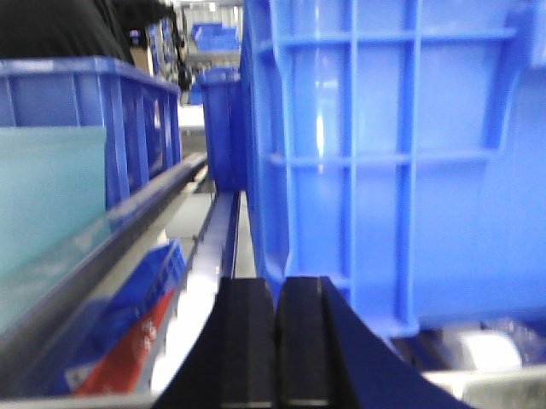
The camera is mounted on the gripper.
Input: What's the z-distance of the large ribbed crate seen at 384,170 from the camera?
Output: 0.196 m.
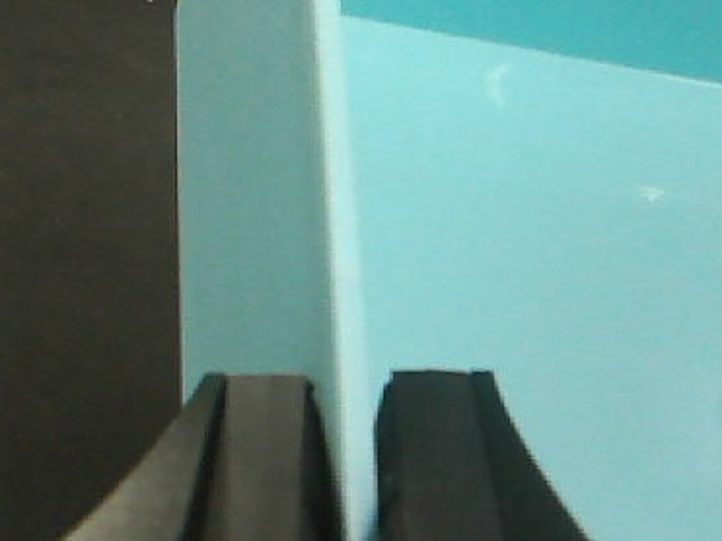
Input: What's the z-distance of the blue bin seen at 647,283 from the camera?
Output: 0.254 m.
